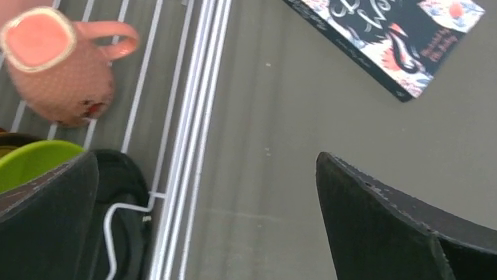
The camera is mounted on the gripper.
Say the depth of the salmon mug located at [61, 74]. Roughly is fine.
approximately 25 centimetres
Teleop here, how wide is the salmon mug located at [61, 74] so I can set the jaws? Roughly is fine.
approximately 9 centimetres
